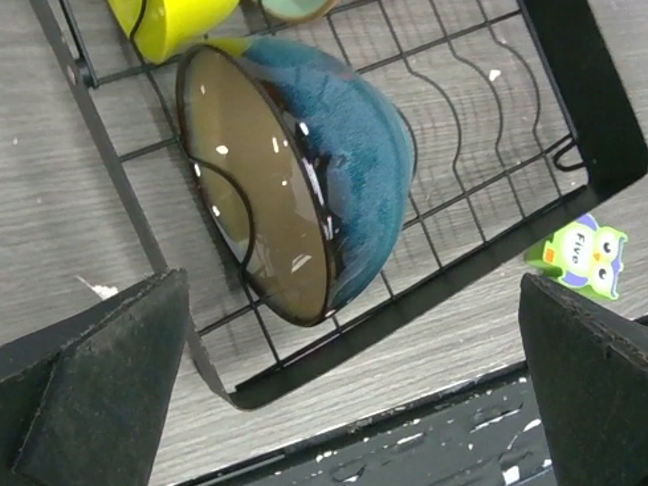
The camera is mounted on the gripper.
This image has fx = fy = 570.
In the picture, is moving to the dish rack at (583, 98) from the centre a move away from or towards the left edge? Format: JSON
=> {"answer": "away from"}
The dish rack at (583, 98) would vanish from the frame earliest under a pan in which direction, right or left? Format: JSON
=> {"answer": "left"}
